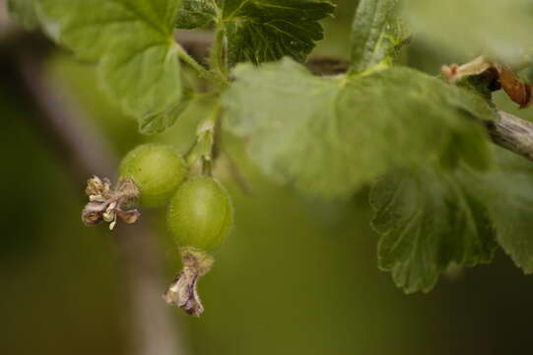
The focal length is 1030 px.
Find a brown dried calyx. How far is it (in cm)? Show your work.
Pixel: (499, 74)
Endpoints: (444, 65), (530, 91)
Apparent size = sqrt((530 - 444)^2 + (91 - 65)^2) = 90 px
True size: about 1.2 cm
Distance = focal length * true size / apparent size = 1030 * 1.2 / 90 = 13.7 cm
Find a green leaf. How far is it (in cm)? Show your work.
Pixel: (347, 123)
Endpoints: (227, 123), (491, 117)
Apparent size = sqrt((491 - 227)^2 + (123 - 117)^2) = 264 px
True size: about 3.0 cm
Distance = focal length * true size / apparent size = 1030 * 3.0 / 264 = 11.7 cm
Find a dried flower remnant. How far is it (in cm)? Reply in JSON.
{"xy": [189, 281], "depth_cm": 13.4}
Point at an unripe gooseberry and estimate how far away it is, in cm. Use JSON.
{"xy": [200, 214], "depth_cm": 13.2}
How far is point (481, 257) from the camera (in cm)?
14.2
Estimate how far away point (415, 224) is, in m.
0.141
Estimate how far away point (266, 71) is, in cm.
12.4
